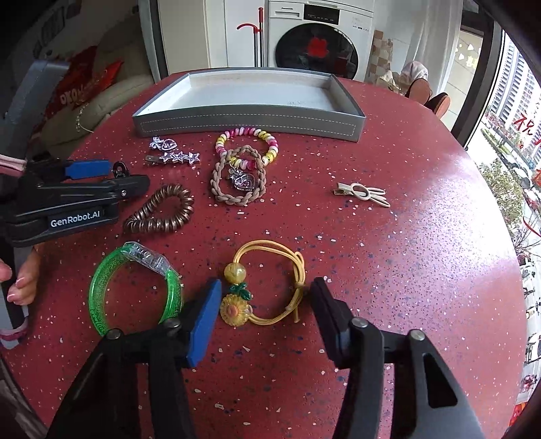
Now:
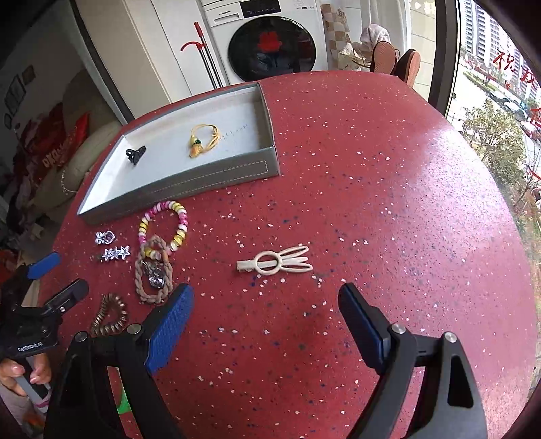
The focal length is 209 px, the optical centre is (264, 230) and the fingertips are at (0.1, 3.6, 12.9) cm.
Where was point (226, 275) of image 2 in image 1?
[321, 194]
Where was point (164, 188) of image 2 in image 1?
[249, 114]
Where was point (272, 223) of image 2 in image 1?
[355, 169]
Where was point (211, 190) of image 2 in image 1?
[296, 133]
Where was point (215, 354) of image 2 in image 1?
[313, 260]
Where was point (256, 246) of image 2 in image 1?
[346, 180]
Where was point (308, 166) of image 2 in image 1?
[375, 144]
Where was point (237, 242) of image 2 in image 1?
[328, 173]
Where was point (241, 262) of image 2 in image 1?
[341, 184]
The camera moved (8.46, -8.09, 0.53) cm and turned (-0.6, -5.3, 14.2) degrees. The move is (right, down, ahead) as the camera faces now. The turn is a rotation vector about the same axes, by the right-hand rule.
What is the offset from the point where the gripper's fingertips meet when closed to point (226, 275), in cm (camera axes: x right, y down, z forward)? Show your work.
Match in image 1: (321, 194)
Lens distortion: small
Corrected for the turn = (321, 194) rotated by (0.6, 5.3, -14.2) degrees = (331, 175)
Parallax in x = 331 - 226 = 105 px
Pixels from centre = 331 - 264 = 67 px
Depth = (focal length * move right - pixels from centre * move ahead) / parallax = (209 * 8.46 - 67 * 0.53) / 105 = (1768.14 - 35.51) / 105 = 1732.63 / 105 = 16.5 cm
Right of the camera = (x - centre x) * depth / focal length = (226 - 264) * 16.5 / 209 = -3.0 cm
Down from the camera = (y - centre y) * depth / focal length = (275 - 230) * 16.5 / 209 = 3.6 cm
From the fingertips = (right, down, depth) - fingertips = (-3.0, 3.6, 16.5) - (0.1, 3.6, 12.9) = (-3.1, 0.0, 3.6) cm
Between the fingers? no
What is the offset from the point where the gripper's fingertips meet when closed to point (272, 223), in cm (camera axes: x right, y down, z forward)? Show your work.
Match in image 1: (355, 169)
Lens distortion: too large to triangulate
Depth ~ 17.7 cm
Right of the camera = (x - centre x) * depth / focal length = (272 - 264) * 17.7 / 209 = 0.7 cm
Down from the camera = (y - centre y) * depth / focal length = (223 - 230) * 17.7 / 209 = -0.6 cm
From the fingertips = (right, down, depth) - fingertips = (0.7, -0.6, 17.7) - (0.1, 3.6, 12.9) = (0.6, -4.2, 4.8) cm
Between the fingers? no
